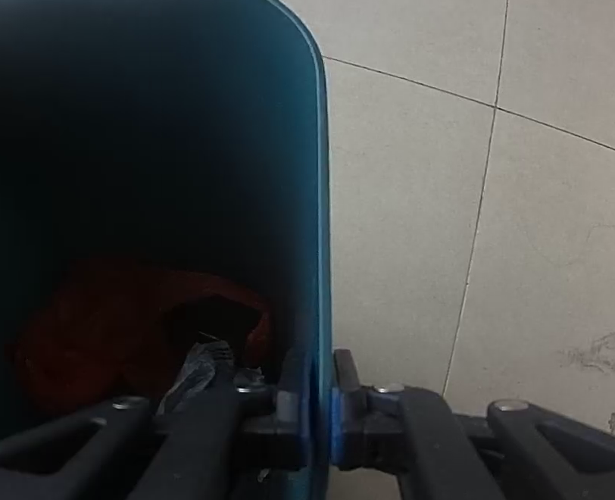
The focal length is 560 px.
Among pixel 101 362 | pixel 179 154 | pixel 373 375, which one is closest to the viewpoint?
pixel 179 154

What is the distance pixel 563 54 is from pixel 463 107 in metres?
0.172

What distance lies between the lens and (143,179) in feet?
0.863

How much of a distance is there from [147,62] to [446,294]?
0.312 meters

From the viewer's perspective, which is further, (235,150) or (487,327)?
(487,327)

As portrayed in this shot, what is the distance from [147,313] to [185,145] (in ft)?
0.503

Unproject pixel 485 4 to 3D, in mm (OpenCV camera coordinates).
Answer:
(211, -290, 602)

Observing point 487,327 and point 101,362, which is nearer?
point 101,362

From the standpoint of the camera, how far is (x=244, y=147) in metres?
0.219

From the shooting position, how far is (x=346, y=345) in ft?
1.352

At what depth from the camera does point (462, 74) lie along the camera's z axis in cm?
54.3

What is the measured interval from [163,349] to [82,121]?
6.91 inches

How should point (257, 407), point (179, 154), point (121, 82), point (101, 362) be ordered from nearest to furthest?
point (257, 407) < point (121, 82) < point (179, 154) < point (101, 362)

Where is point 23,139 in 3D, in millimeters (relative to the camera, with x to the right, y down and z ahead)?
(-131, -50, 233)

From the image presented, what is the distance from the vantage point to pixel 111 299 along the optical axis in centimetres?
34.7

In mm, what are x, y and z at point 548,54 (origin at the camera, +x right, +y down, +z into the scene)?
(272, -219, 570)

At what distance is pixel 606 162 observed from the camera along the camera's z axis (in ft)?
1.657

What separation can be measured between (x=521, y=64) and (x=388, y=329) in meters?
0.342

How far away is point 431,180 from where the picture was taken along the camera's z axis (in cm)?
48.1

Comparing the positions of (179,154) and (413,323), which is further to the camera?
(413,323)

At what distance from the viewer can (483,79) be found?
542 millimetres

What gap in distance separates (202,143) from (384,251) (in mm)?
247

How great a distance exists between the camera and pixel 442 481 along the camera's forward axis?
0.219ft
